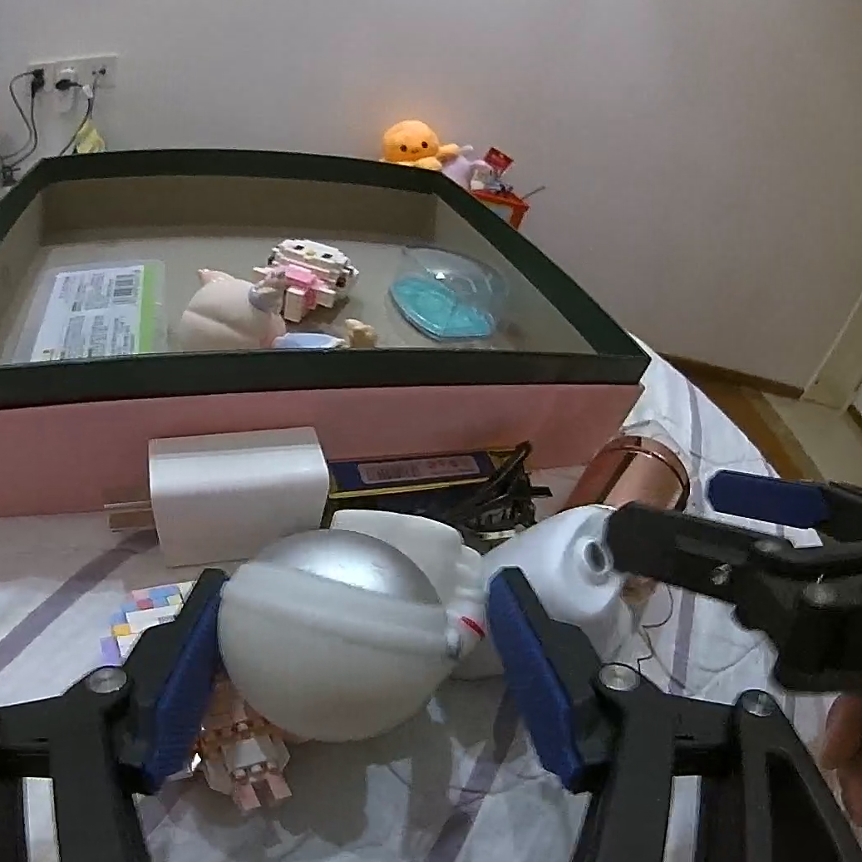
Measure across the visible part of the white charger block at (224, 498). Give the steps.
Real size ≈ 4.9 cm
Edge pixels: (150, 504), (328, 490)
Size in the image = √((328 - 150)² + (504 - 490)²) = 179 px
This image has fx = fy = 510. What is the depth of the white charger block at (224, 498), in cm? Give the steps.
Distance from the camera = focal length × real size / size in the image = 510 × 4.9 / 179 = 14.0 cm
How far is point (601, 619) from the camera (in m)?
0.111
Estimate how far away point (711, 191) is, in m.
1.316
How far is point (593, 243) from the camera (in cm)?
144.7
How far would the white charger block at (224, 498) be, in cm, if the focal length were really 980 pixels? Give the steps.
Distance from the camera = focal length × real size / size in the image = 980 × 4.9 / 179 = 26.8 cm
